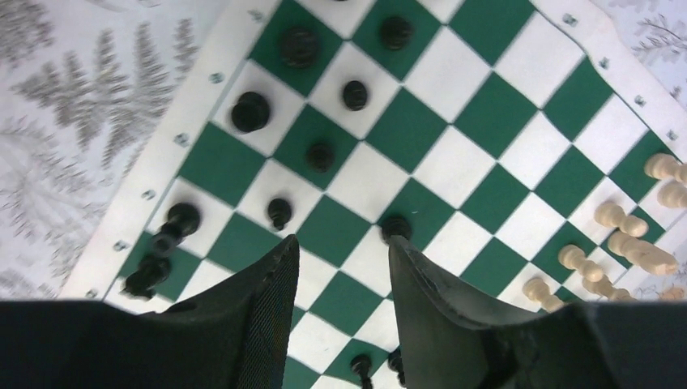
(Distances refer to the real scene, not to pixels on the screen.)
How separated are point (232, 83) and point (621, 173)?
0.247 m

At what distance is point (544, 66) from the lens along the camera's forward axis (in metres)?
0.196

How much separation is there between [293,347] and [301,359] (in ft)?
0.041

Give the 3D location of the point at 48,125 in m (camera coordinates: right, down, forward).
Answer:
(-0.151, -0.037, 0.175)

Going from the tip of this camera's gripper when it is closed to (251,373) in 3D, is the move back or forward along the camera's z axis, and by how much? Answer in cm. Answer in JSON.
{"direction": "back", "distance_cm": 7.6}

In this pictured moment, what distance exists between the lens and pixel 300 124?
0.190 m

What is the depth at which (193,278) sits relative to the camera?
0.212m

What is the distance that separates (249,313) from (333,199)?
137mm

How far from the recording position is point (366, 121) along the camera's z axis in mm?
194

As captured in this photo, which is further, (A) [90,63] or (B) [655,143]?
(B) [655,143]

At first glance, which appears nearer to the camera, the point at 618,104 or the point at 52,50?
the point at 52,50

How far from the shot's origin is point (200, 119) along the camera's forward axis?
0.183 m

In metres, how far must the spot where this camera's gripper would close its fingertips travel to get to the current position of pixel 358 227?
0.066

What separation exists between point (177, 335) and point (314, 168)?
15.0cm

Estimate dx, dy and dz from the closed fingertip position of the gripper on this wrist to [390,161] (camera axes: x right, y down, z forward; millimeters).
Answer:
(26, -40, 54)

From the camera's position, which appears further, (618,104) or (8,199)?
(618,104)

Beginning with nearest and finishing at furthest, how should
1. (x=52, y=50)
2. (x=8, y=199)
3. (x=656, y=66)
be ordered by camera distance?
(x=52, y=50) → (x=8, y=199) → (x=656, y=66)

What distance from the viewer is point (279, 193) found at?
201mm

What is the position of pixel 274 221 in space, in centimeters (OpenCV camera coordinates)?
(-3.8, 1.2, 18.6)

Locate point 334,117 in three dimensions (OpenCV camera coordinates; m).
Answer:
(-0.006, -0.044, 0.191)

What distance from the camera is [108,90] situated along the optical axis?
173 millimetres

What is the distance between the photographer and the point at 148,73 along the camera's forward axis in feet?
0.567

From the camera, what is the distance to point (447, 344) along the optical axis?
63 millimetres

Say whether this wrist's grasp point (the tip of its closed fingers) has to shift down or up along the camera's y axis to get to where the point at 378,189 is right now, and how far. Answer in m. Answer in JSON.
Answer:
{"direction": "up", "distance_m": 0.024}

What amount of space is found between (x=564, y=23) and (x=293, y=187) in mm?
175

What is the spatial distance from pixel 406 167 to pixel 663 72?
0.165m

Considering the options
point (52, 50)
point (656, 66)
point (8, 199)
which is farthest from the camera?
point (656, 66)
